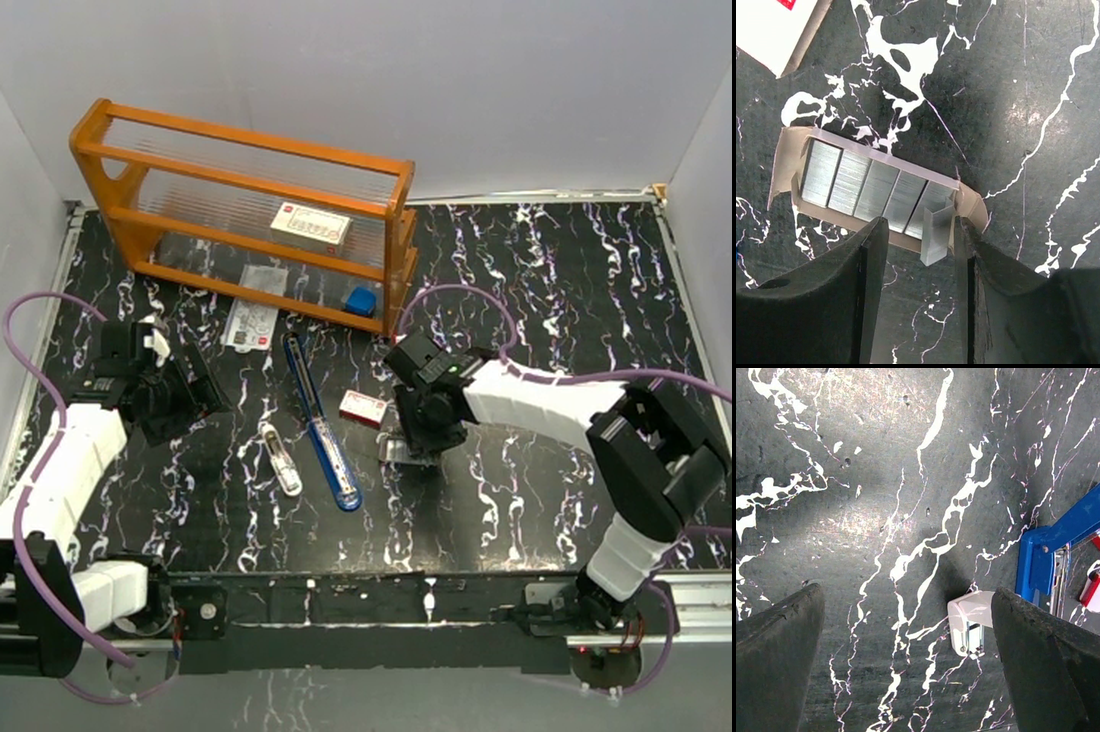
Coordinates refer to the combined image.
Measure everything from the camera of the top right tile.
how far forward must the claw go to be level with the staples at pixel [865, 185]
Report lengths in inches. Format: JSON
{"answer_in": 0.5}

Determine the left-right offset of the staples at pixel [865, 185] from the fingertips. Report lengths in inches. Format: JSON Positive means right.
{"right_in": -0.9}

